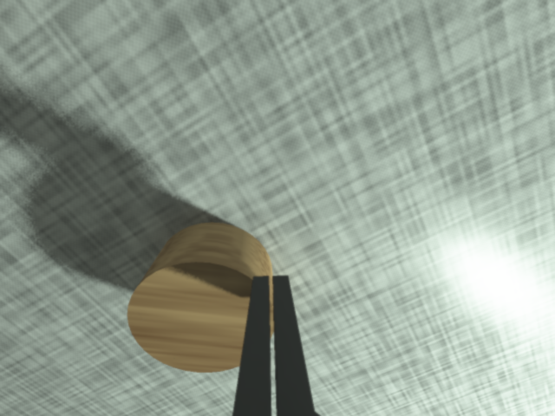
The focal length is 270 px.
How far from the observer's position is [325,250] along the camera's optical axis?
12.6cm

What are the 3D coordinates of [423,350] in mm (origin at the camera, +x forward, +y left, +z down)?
(156, -85, 83)

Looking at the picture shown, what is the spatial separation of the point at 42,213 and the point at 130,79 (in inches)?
2.71

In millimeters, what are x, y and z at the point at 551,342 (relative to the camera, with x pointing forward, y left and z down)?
(159, -164, 80)

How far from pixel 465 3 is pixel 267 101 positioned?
7.5cm

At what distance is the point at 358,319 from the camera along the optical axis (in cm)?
14.4

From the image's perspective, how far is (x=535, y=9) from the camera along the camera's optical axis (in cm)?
9.3

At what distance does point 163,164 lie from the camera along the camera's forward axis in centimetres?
10.7

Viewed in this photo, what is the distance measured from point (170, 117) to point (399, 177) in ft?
0.313

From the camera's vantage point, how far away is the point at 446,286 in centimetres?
13.8

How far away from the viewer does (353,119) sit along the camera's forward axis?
104mm

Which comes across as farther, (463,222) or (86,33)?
(463,222)

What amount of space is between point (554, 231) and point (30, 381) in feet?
0.936

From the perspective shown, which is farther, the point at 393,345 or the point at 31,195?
the point at 393,345

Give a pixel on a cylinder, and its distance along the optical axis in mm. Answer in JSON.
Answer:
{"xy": [199, 297], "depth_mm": 95}

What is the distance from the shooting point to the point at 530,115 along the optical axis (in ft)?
0.350

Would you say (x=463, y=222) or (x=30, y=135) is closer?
(x=30, y=135)

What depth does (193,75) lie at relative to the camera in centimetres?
9.5
